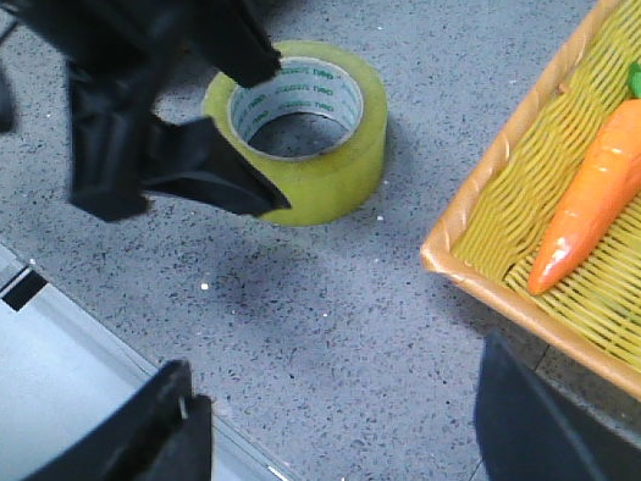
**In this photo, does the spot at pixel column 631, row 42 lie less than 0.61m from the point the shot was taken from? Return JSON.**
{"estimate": true}

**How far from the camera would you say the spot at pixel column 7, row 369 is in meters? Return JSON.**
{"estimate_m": 1.313}

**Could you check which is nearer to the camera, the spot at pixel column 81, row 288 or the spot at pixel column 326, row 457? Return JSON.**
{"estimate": "spot at pixel column 326, row 457"}

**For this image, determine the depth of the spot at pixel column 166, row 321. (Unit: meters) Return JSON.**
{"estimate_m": 0.341}

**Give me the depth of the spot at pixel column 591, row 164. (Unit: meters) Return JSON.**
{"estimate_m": 0.338}

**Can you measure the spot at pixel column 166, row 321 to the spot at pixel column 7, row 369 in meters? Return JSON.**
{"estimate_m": 1.158}

